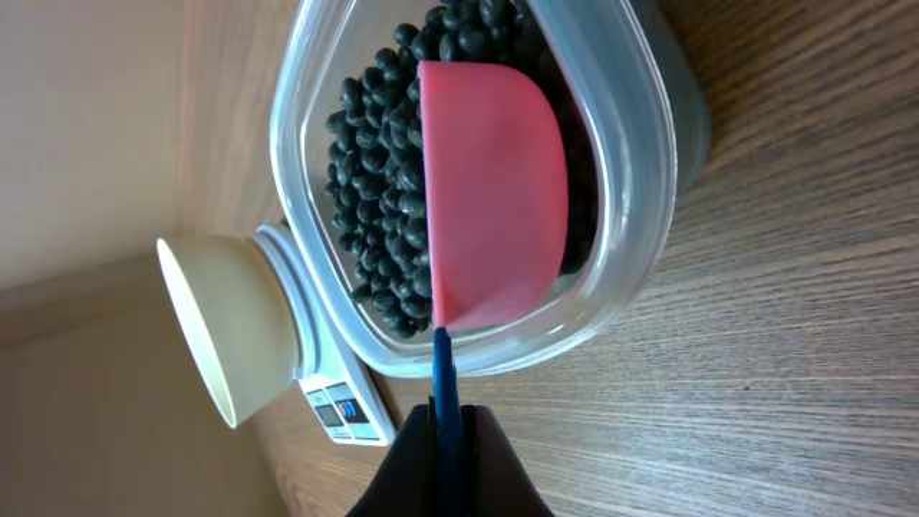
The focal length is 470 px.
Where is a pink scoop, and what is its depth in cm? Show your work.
Pixel: (496, 178)
Edges: (427, 196), (566, 188)
Span in the image = √((566 - 427)² + (196 - 188)²) = 139 px
Physical span ≈ 3.5 cm
Distance from the camera = focal length × physical span / span in the image = 470 × 3.5 / 139 = 11.8 cm
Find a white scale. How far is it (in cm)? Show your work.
Pixel: (333, 378)
Edges: (257, 234), (367, 443)
Span in the image = √((367 - 257)² + (443 - 234)²) = 236 px
Physical span ≈ 20.5 cm
Distance from the camera = focal length × physical span / span in the image = 470 × 20.5 / 236 = 40.8 cm
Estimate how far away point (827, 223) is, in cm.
11.9
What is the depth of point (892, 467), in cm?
12.5
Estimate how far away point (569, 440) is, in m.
0.22
